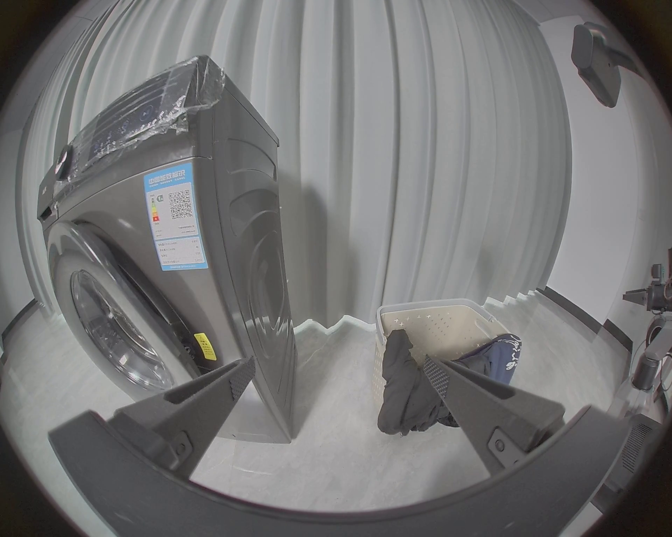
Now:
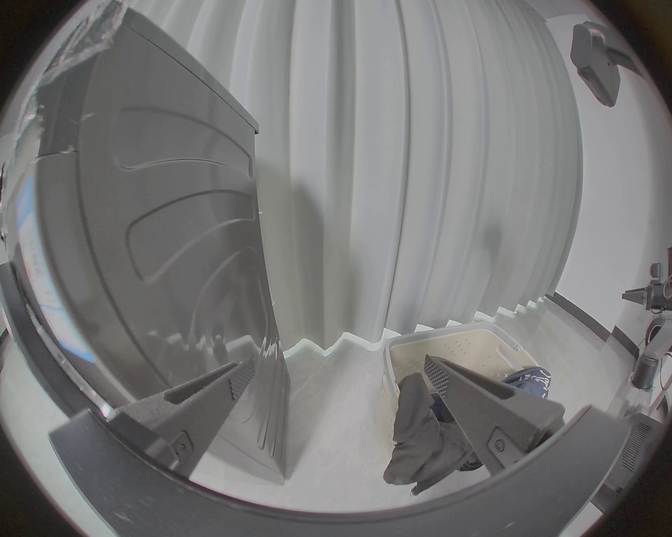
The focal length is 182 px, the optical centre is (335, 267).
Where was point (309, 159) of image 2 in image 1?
[316, 166]
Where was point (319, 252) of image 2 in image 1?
[324, 242]
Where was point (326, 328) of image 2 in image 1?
[328, 308]
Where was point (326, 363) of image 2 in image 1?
[328, 340]
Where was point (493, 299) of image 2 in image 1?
[480, 288]
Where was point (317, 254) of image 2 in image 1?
[322, 244]
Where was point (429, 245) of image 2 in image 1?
[416, 237]
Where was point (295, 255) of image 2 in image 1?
[304, 245]
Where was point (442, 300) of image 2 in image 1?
[431, 287]
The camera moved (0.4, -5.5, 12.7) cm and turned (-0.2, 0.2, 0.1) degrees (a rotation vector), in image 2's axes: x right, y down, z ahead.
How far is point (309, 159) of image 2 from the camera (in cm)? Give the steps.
Match in image 1: (316, 166)
Lens distortion: too large to triangulate
Depth: about 50.0 cm
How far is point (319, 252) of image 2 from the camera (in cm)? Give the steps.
Match in image 1: (324, 242)
Lens distortion: small
With the camera's turn undone = (324, 242) rotated by (0.2, -0.2, -0.1) degrees = (323, 241)
Shift in y = 241 - 252 = -11 px
Pixels from centre = 241 - 267 = -26 px
Depth = (focal length * move down - pixels from centre * move ahead) / shift = (182 * (-5.5) - (-26) * 12.7) / (-11) = (-1001 - (-330.2)) / (-11) = -670.8 / (-11) = 61.0 cm
